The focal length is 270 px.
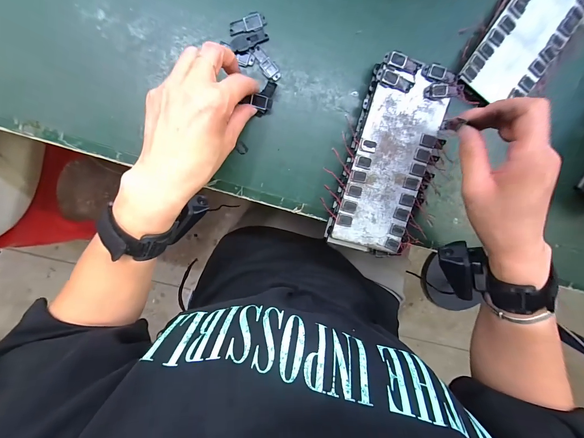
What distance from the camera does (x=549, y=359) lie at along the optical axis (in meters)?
0.28

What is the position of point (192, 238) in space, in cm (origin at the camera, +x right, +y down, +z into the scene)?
(-38.0, 7.3, 103.6)

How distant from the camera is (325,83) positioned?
0.30 meters

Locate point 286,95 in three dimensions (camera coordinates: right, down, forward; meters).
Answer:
(-0.006, -0.137, 0.303)

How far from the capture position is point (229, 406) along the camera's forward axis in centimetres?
17.9

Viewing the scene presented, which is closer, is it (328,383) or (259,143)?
(328,383)

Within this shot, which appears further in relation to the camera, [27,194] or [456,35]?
[27,194]

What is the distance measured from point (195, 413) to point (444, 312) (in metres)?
1.14

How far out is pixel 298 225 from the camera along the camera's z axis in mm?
464

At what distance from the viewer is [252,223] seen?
0.48 meters

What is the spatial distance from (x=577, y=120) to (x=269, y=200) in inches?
16.13

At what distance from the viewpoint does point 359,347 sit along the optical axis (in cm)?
24.6

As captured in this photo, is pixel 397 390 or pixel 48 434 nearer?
pixel 48 434

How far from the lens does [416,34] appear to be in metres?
0.32

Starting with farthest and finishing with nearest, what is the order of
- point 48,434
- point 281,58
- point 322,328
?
point 281,58, point 322,328, point 48,434

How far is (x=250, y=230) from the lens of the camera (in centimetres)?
47.0

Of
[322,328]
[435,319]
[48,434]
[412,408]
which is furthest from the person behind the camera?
[435,319]

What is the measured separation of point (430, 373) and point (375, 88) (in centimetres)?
27.8

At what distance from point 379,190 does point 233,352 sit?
21.6 cm

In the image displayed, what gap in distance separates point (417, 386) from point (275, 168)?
0.25 m

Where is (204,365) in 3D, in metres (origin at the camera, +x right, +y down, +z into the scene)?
(-0.065, 0.108, 0.200)

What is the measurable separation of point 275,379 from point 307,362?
0.100 feet

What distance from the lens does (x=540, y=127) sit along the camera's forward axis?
7.80 inches
